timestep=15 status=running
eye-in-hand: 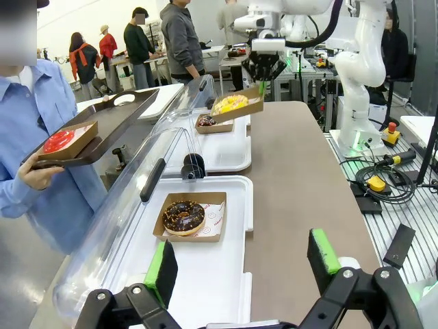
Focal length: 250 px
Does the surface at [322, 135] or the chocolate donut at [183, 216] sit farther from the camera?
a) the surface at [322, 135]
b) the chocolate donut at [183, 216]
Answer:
a)
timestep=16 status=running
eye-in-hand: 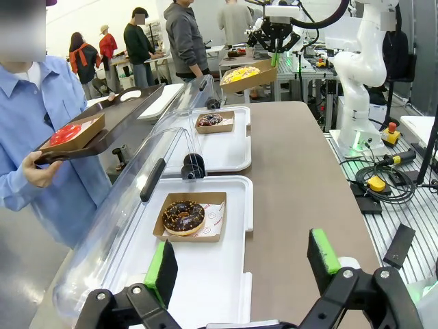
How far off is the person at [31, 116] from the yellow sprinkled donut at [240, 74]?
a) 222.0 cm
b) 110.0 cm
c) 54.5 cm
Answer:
c)
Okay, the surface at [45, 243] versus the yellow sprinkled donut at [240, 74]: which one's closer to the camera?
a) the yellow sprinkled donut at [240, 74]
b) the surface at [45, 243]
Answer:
a)
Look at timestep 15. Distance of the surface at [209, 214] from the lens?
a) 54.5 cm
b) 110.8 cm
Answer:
a)
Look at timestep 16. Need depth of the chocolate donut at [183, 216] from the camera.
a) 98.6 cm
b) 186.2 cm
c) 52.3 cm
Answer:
c)
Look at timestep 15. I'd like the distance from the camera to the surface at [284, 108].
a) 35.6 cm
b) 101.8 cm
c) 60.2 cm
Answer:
b)
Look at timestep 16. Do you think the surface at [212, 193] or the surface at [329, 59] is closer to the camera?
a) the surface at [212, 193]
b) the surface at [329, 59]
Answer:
a)
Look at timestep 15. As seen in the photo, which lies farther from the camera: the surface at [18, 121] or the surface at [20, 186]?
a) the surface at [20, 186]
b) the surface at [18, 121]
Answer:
b)
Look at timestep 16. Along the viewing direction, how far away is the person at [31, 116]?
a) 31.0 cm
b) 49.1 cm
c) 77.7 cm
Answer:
b)
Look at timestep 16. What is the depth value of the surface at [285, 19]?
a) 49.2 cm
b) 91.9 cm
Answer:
a)
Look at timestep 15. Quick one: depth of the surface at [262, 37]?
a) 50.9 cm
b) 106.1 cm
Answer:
a)
